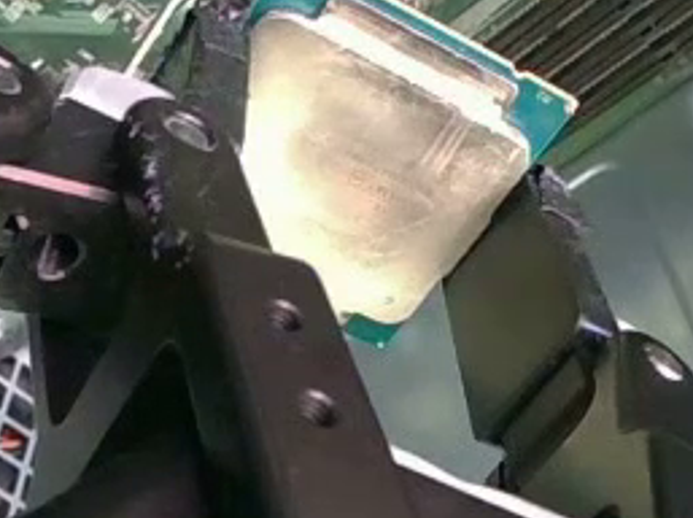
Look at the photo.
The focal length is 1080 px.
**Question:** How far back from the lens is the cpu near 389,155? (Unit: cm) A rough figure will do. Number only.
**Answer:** 15

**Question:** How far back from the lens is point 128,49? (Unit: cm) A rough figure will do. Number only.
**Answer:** 28

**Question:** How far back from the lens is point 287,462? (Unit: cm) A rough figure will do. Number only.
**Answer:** 7

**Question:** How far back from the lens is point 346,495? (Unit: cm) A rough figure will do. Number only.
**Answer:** 7

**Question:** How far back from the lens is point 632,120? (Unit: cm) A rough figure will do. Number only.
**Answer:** 30

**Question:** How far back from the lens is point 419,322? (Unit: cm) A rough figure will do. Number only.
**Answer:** 32

